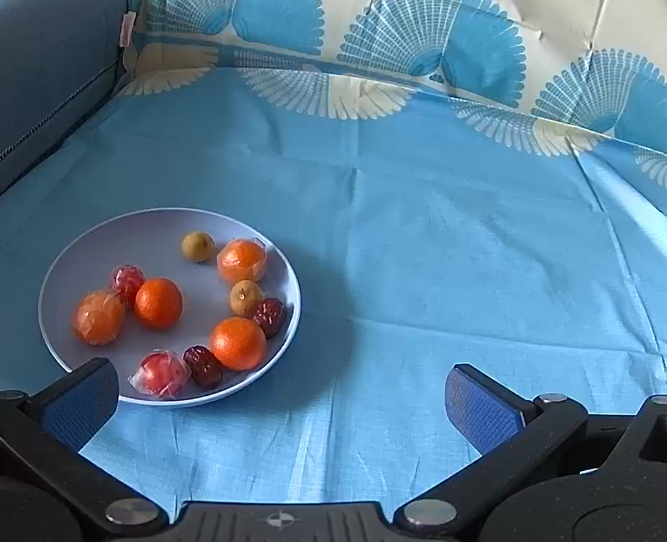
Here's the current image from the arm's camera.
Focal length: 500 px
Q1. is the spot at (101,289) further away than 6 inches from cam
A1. Yes.

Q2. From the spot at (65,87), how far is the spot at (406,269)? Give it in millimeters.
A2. 452 millimeters.

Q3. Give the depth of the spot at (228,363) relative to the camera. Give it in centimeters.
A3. 33.2 centimeters.

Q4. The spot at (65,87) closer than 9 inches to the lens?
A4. No.

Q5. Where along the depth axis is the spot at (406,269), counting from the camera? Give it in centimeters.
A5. 45.6 centimeters.

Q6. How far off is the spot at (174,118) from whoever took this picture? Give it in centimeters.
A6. 58.7 centimeters.

